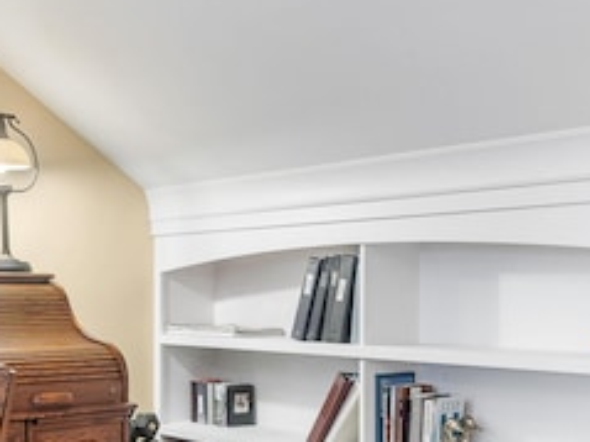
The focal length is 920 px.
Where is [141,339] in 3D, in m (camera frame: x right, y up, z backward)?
(-0.64, -0.50, -3.81)

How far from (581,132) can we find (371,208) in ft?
2.36

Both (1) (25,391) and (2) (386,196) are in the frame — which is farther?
(2) (386,196)

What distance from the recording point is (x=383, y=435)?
312 cm

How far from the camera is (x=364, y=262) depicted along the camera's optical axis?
316 cm

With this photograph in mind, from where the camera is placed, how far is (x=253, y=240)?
3548 mm

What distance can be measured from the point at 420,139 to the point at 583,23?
0.68 meters

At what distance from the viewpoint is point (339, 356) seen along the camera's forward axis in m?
3.24

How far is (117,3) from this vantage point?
286 centimetres

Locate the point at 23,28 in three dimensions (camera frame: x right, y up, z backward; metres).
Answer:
(-0.94, 0.67, -3.13)

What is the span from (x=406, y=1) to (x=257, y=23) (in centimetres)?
45

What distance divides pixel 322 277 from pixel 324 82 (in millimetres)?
751

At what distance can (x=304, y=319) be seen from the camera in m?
3.34

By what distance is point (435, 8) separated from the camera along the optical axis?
98.4 inches

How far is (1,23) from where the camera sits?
10.3 feet

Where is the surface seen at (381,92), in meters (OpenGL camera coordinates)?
(0.24, 0.37, -2.84)

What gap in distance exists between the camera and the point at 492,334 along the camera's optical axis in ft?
10.4

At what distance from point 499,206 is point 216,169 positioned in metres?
1.12

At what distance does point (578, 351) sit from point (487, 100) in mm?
815

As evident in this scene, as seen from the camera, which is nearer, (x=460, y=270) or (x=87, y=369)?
(x=87, y=369)
